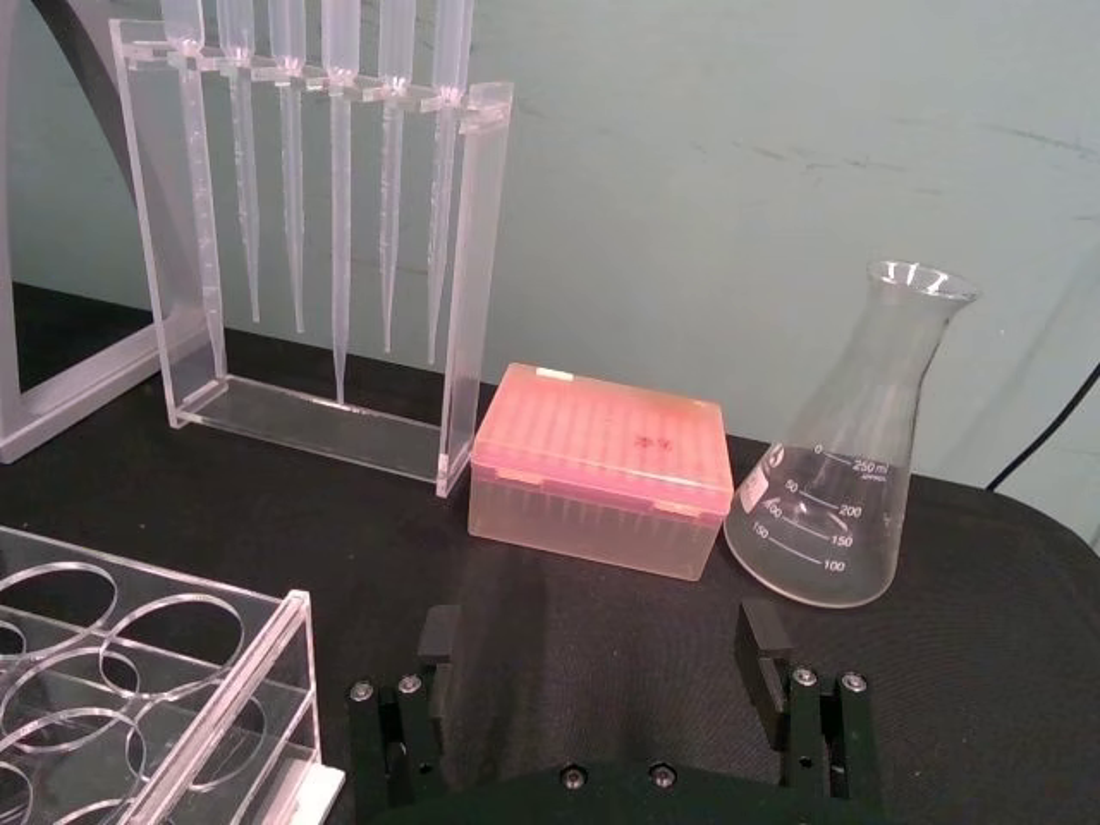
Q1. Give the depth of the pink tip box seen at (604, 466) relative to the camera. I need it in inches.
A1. 11.7 in.

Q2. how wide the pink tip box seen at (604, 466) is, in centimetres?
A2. 11.5 cm.

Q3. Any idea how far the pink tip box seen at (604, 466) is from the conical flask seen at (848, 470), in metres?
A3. 0.105 m.

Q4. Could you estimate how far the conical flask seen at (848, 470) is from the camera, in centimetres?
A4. 29.1 cm.

